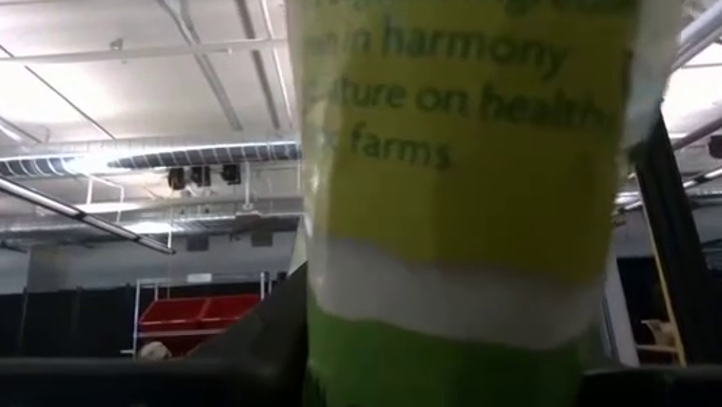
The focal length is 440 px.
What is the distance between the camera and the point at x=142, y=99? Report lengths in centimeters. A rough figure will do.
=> 375cm
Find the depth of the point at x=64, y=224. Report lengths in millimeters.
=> 4601mm
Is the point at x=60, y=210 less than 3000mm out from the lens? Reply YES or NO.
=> NO
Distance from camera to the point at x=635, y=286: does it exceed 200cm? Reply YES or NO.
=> YES
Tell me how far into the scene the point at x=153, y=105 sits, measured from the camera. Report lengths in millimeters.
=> 3836mm
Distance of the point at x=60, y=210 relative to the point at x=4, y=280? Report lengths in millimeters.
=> 862mm
